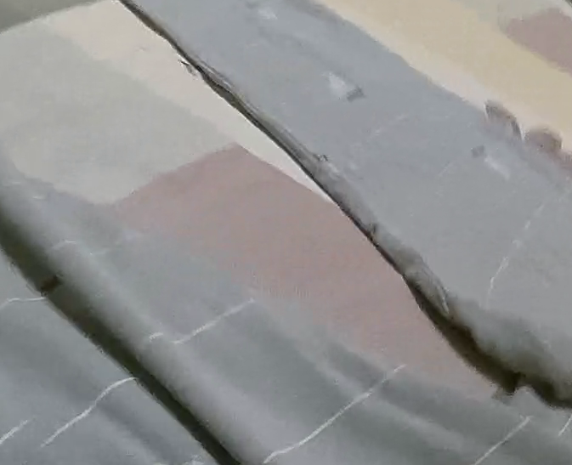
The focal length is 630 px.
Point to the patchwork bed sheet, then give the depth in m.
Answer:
[28,111], 0.301 m

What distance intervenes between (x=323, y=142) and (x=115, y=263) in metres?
0.14

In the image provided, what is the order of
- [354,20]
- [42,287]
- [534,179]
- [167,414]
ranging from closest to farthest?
[167,414] → [42,287] → [534,179] → [354,20]

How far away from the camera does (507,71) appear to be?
49.2cm

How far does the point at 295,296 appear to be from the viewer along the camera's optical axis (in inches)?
9.77

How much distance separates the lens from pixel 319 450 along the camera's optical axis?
0.19 meters

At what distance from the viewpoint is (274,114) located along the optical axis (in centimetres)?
34.1

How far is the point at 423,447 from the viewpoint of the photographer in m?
0.20

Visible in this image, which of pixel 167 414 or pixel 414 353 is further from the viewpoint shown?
pixel 414 353

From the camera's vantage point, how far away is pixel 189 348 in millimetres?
210

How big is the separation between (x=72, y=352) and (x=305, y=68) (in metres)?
0.26

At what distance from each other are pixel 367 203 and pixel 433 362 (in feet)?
0.29

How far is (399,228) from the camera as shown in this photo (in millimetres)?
289

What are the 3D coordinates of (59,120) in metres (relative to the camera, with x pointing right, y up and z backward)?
(-0.111, 0.059, -0.301)

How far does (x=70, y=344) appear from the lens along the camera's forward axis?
0.20 metres

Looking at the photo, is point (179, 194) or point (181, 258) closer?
point (181, 258)

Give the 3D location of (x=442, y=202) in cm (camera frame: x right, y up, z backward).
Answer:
(8.0, 1.7, -31.9)

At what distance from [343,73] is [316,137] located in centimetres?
8.9
